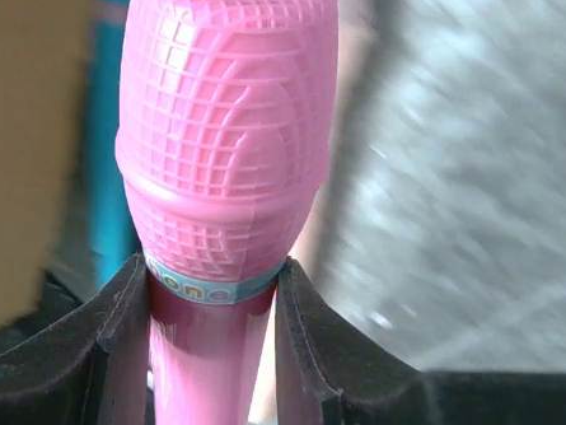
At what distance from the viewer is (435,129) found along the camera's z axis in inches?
9.37

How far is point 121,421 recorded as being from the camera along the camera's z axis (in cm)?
9.9

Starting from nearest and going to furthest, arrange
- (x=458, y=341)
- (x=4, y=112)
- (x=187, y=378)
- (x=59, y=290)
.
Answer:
(x=187, y=378), (x=4, y=112), (x=458, y=341), (x=59, y=290)

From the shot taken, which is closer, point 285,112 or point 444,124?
point 285,112

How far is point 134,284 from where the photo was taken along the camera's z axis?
4.56 inches

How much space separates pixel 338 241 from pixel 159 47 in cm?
19.5

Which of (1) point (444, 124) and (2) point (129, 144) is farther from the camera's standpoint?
(1) point (444, 124)

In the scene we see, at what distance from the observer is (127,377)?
0.10 m

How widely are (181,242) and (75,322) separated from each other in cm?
2.6

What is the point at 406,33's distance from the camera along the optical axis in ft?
0.77

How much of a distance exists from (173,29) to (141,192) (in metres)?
0.03

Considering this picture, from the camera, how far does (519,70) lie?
8.58 inches

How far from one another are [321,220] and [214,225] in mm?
173

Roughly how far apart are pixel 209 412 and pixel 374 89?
15.6 cm

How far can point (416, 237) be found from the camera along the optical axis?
9.97 inches

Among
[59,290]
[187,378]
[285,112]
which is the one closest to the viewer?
[285,112]

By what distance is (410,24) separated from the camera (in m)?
0.23

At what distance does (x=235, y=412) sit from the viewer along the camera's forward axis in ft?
0.53

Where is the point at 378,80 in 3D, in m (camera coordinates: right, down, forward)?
(0.041, -0.058, 0.245)

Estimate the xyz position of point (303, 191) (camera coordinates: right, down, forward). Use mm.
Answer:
(4, -4, 108)

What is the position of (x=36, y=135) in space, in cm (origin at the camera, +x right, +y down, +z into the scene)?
(-11.3, -3.5, 24.3)

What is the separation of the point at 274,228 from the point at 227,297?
2.3 cm

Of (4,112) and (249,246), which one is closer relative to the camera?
(249,246)
